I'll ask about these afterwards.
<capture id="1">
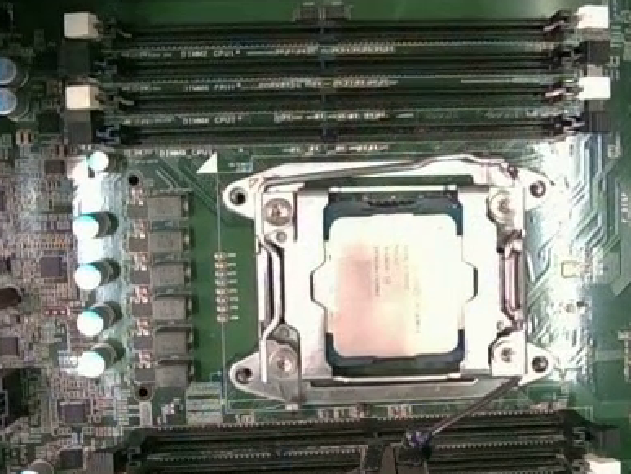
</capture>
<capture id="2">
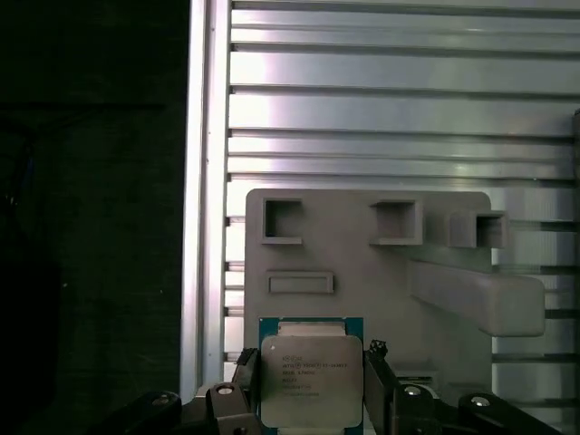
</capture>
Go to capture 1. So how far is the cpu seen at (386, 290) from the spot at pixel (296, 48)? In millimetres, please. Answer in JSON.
{"value_mm": 80}
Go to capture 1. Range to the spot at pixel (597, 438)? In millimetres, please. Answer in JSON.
{"value_mm": 190}
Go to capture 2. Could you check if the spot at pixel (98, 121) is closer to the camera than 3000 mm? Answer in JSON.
{"value": true}
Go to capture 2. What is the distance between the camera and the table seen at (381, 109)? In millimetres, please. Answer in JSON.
{"value_mm": 326}
